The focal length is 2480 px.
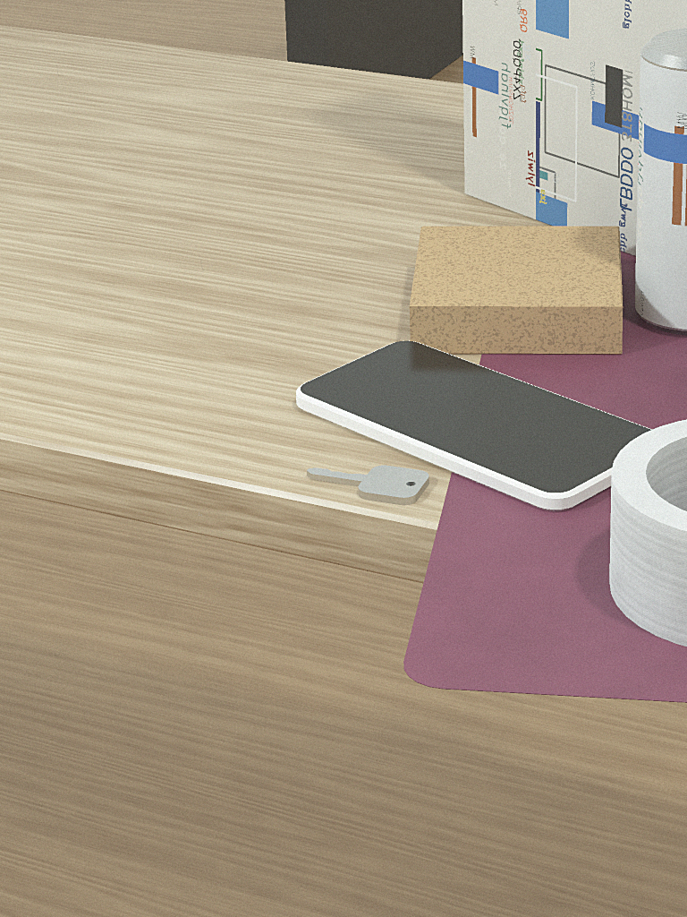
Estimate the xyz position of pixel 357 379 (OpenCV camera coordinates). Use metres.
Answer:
(0.006, -0.035, 1.108)

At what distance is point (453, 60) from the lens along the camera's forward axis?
11.504 ft

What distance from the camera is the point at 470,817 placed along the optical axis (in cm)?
189.1

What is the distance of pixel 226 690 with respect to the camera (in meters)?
2.062

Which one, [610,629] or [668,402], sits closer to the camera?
[610,629]

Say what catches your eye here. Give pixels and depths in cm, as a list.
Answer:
- box (518,290): 114.7 cm
- key (380,483): 102.9 cm

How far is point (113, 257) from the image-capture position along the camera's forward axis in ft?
4.156

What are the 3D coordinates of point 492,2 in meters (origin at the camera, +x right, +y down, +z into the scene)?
(0.076, -0.232, 1.262)

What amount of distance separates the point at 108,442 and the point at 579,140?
31.6 cm

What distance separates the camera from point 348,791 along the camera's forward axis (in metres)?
1.927

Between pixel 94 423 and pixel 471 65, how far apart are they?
323 mm

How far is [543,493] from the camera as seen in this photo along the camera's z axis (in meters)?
1.007

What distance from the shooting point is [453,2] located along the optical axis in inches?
136.52

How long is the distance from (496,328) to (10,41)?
578 mm

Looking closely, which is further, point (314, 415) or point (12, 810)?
point (12, 810)

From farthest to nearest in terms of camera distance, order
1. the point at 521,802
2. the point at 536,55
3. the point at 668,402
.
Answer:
the point at 521,802
the point at 536,55
the point at 668,402

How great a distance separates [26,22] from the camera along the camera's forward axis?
3751 mm

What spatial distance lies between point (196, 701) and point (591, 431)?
1.042 m
